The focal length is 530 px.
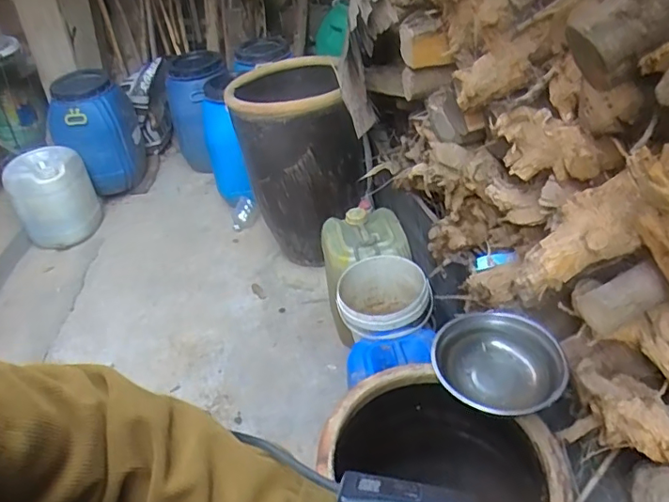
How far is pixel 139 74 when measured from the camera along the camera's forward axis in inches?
104.49

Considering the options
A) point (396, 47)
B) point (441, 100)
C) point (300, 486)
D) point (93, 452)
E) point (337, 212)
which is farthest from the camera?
point (337, 212)

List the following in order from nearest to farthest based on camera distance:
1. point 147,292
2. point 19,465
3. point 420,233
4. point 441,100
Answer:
point 19,465 < point 441,100 < point 420,233 < point 147,292

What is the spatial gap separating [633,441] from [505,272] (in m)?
0.398

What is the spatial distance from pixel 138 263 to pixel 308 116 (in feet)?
3.566

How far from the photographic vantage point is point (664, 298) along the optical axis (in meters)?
0.706

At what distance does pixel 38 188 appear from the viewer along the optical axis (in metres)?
2.151

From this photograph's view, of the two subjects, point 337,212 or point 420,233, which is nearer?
point 420,233

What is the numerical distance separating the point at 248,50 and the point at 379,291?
1.580 meters

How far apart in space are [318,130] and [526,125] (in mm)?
858

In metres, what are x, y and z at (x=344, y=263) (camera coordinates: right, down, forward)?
(0.026, 0.034, 1.491)

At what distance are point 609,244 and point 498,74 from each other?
14.61 inches

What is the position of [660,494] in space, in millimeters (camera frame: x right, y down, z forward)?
(427, 319, 739)

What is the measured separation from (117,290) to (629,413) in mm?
1894

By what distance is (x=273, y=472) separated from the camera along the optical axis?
0.301 m

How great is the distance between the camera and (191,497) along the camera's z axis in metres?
0.279

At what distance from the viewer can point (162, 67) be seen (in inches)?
101.97

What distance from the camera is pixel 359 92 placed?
1366 millimetres

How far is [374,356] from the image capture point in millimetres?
1254

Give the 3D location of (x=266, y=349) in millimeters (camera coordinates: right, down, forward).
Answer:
(-233, 332, 1822)

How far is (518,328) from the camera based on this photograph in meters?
0.908

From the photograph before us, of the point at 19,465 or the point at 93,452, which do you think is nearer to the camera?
the point at 19,465

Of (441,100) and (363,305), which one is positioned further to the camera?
(363,305)
